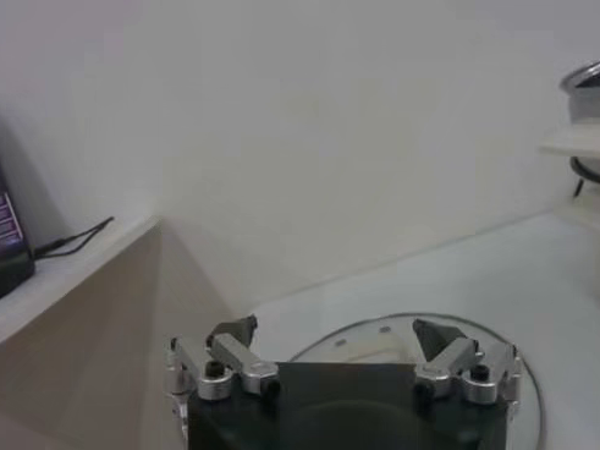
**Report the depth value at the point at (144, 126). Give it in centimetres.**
61.5cm

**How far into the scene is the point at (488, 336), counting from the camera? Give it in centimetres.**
40.5cm

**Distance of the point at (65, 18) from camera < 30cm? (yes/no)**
no

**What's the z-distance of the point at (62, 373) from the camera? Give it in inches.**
30.4in

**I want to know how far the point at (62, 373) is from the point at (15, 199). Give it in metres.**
0.336m

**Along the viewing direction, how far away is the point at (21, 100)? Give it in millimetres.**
621mm

